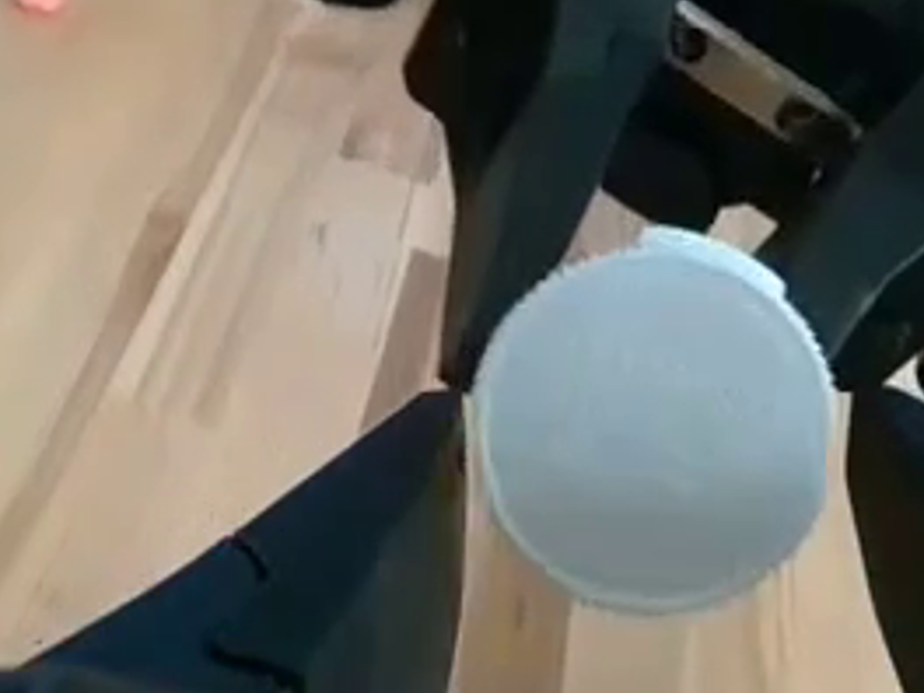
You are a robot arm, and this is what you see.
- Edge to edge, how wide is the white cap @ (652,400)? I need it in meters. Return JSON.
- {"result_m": 0.029}
